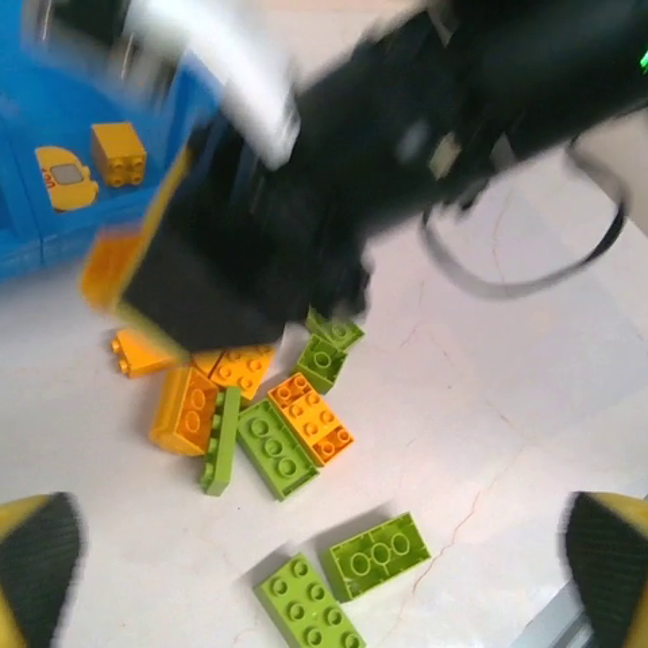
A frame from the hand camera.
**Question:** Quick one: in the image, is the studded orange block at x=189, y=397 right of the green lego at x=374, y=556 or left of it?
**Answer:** left

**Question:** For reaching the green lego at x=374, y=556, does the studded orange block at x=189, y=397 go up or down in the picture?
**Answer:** down

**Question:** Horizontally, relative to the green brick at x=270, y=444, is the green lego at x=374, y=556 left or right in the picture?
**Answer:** right

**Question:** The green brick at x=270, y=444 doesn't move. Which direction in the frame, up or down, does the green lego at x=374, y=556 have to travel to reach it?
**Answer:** up

